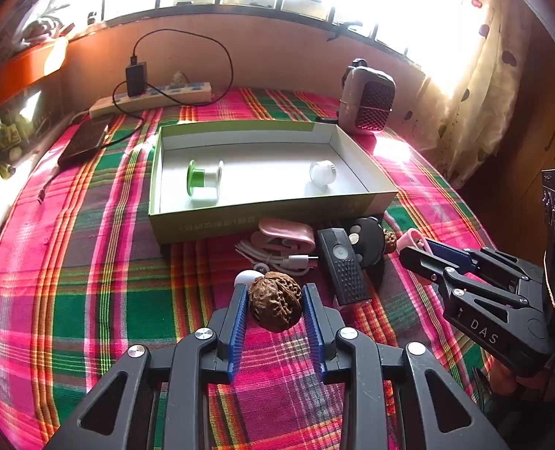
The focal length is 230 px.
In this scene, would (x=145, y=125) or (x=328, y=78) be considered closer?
(x=145, y=125)

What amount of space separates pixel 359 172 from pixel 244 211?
18.1 cm

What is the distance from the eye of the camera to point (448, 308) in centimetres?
9.6

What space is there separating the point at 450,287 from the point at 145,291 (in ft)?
0.68

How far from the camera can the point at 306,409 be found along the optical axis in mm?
108

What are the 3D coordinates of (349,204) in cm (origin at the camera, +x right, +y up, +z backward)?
(6.8, 2.0, -20.7)

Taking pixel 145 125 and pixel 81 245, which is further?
pixel 145 125

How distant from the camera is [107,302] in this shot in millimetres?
126

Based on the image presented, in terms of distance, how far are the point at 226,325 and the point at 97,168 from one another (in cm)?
26.8

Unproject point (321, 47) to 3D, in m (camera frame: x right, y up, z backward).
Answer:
(0.112, 0.453, -0.439)

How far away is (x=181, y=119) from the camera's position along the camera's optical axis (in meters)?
0.31

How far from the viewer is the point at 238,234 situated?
18.9cm

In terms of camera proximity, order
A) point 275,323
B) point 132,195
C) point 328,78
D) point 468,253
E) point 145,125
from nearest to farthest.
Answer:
1. point 275,323
2. point 468,253
3. point 132,195
4. point 145,125
5. point 328,78

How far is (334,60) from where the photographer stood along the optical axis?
0.47 metres

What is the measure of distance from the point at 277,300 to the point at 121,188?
208mm

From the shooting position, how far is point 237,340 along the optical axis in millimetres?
79

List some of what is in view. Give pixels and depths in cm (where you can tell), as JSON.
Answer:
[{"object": "small clear jar", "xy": [323, 172]}, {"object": "green spool", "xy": [205, 177], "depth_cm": 19.3}, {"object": "pink case", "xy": [286, 234], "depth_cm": 16.9}, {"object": "white cable", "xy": [275, 262]}, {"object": "brown walnut", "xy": [275, 301], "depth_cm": 10.1}, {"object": "open green box", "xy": [258, 214], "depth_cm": 17.7}]

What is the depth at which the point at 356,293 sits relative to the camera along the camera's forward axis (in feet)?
0.48
